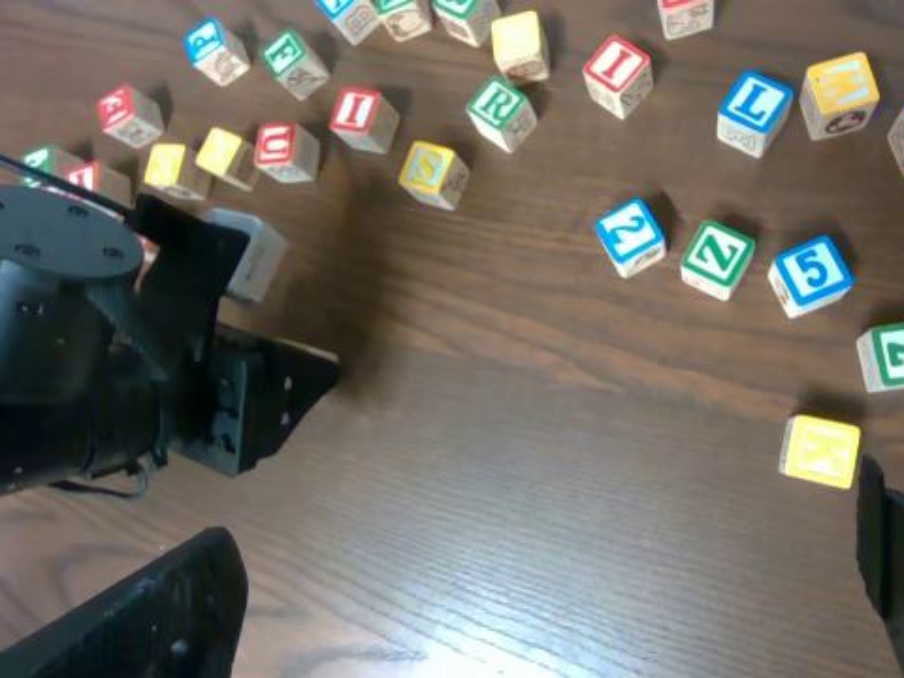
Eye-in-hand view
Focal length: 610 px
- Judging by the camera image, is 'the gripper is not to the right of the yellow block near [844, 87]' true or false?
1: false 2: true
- 2
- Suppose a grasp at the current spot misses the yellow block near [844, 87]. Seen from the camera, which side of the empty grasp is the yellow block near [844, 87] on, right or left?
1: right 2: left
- 1
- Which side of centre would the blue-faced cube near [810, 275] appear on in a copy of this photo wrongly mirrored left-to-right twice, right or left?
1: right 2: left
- 1
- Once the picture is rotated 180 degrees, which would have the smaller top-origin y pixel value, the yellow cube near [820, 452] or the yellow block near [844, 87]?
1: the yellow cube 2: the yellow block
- 1
